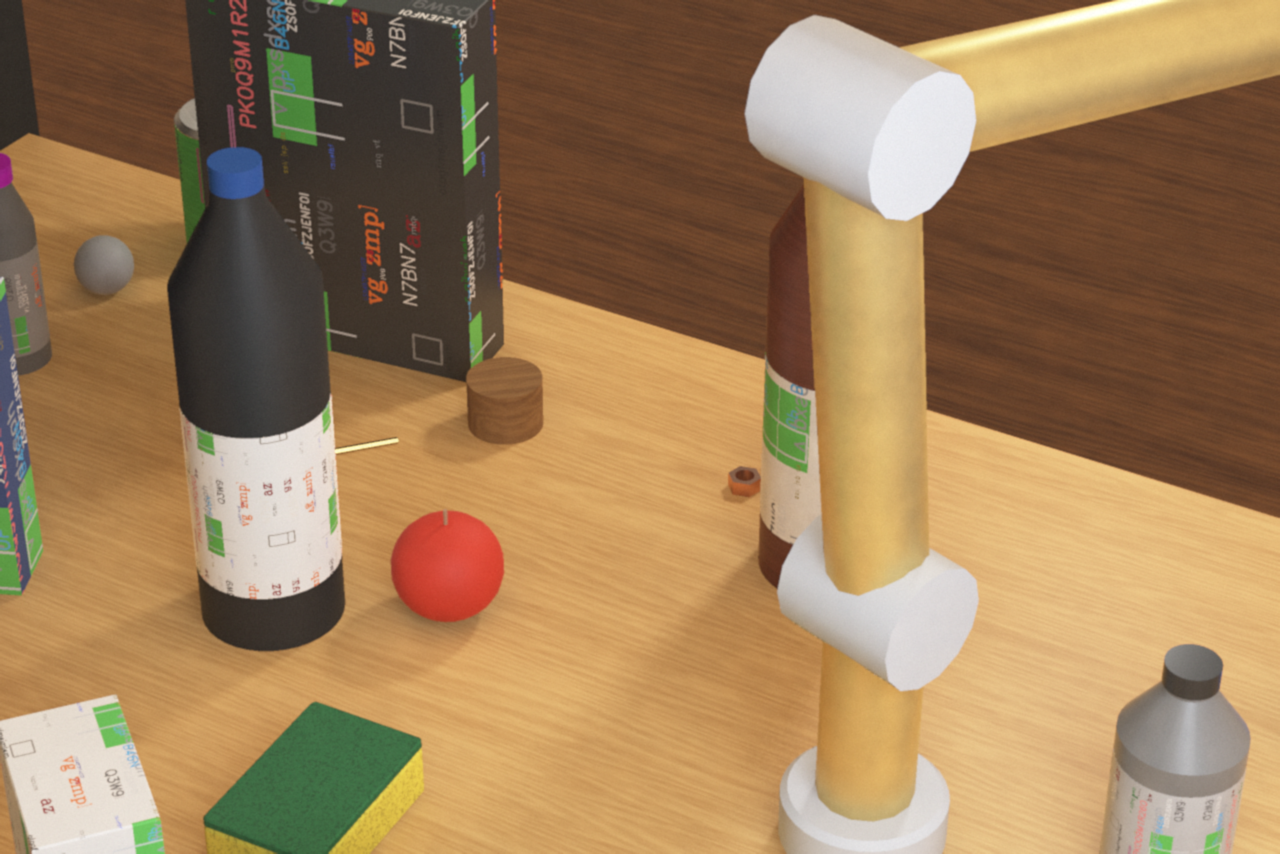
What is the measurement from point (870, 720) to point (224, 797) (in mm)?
352

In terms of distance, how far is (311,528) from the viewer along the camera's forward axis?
1.626 meters

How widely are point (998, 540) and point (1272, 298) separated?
2080mm

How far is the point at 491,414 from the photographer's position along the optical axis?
1832mm

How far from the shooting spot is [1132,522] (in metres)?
1.774

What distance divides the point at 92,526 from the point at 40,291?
21.2cm

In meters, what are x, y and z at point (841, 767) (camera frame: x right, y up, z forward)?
(0.107, -0.182, 1.473)

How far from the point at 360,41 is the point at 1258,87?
2.714 metres

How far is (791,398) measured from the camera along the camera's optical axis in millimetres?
1630

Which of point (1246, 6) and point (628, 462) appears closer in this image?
point (1246, 6)

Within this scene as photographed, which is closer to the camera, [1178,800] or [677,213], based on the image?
[1178,800]

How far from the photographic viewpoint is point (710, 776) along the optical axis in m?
1.570

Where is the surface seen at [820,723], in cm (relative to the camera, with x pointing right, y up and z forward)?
(9.7, -15.9, 148.0)

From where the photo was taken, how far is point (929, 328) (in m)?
3.659

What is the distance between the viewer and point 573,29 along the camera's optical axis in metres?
4.396

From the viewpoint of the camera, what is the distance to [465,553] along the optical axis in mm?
1650

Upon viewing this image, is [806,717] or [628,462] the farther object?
[628,462]

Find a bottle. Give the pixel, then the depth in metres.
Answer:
(256,418), 1.567 metres
